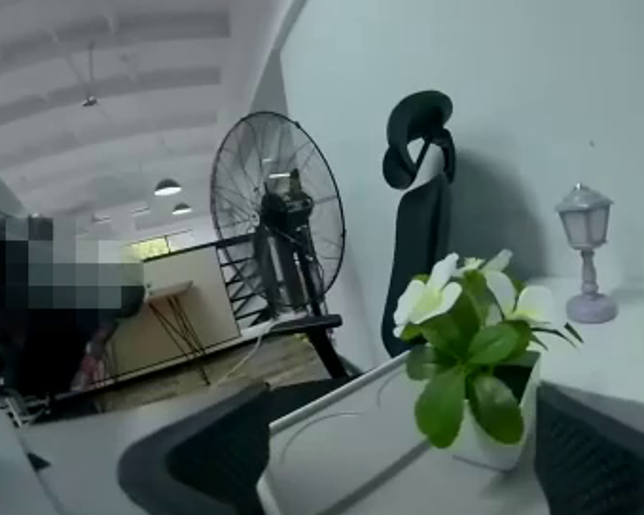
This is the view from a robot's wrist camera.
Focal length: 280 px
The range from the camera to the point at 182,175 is 446 cm.
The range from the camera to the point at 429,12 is 56 cm.
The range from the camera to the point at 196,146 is 441 cm.
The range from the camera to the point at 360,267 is 126 cm.
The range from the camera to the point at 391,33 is 71 cm.
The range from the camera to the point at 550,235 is 44 cm.
